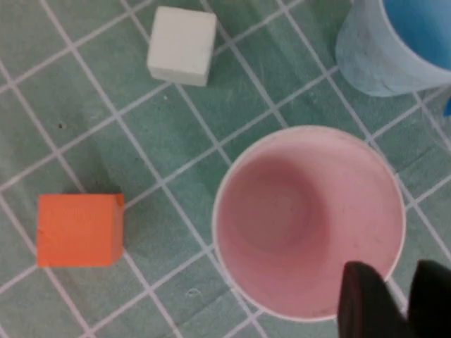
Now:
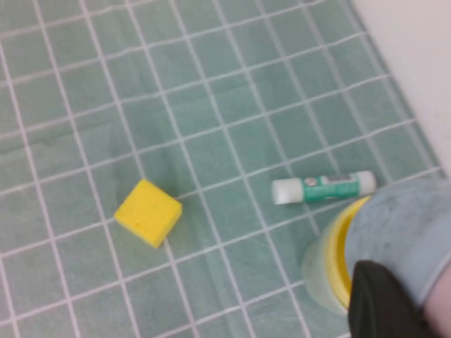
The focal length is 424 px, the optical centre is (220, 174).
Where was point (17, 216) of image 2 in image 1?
out of view
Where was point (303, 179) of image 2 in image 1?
out of view
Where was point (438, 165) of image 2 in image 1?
out of view
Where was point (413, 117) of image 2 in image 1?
out of view
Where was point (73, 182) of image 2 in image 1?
out of view
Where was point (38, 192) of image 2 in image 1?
out of view
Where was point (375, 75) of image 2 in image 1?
out of view
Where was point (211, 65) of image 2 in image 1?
out of view
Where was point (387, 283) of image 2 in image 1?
on the gripper
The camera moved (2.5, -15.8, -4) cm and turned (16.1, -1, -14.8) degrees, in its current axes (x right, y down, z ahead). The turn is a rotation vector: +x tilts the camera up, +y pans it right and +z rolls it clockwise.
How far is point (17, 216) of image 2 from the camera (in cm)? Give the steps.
Same point in image 1: out of view, so can't triangulate
Depth ≈ 33.0 cm
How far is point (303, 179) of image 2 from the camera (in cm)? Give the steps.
Same point in image 1: out of view, so can't triangulate
Depth ≈ 34.5 cm
